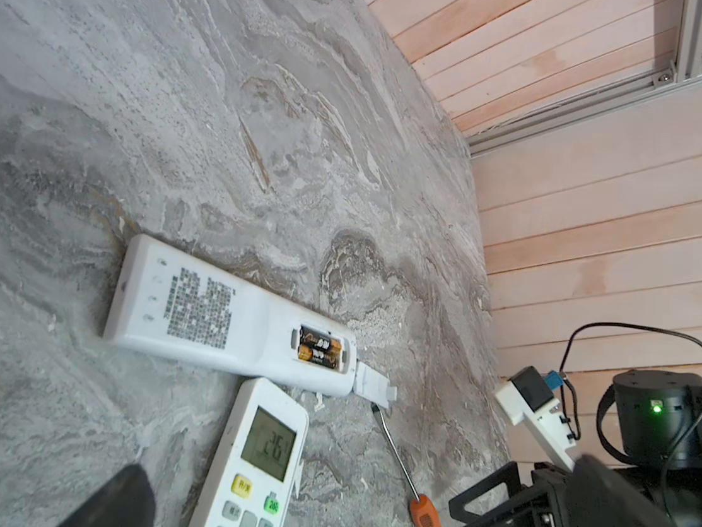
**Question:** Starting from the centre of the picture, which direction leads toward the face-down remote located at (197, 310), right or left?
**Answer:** left

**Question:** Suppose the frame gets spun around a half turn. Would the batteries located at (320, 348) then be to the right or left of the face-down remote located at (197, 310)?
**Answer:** left

